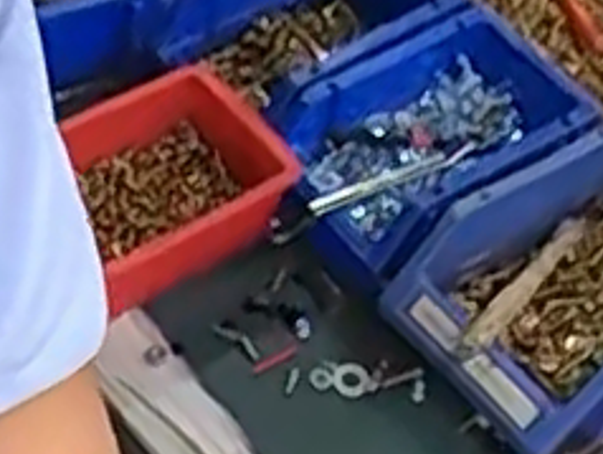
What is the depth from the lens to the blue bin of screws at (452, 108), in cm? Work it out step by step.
Edges: (313, 249), (550, 64)
Physical span across the line of sight ~ 16.9 cm
Span in the image = sqrt((550 - 313)**2 + (249 - 64)**2) = 301 px
Focal length ~ 1410 px
Depth = focal length * physical span / span in the image = 1410 * 16.9 / 301 = 79.2 cm
